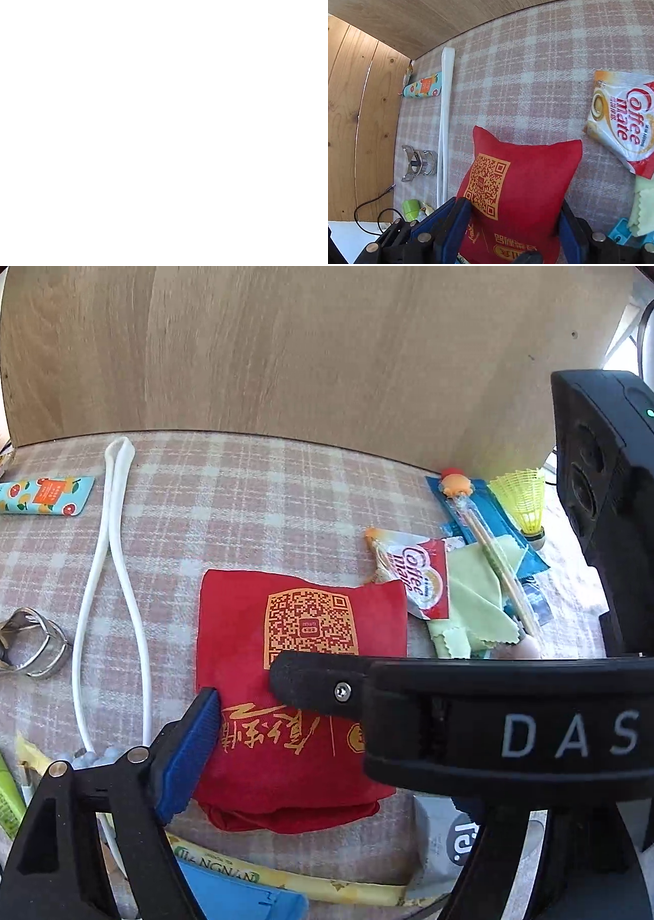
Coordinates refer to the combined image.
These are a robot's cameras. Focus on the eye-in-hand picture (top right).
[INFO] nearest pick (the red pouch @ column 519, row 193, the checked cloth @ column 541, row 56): the red pouch
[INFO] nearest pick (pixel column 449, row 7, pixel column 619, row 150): pixel column 619, row 150
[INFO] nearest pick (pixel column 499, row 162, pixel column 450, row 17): pixel column 499, row 162
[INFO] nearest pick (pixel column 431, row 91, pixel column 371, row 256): pixel column 371, row 256
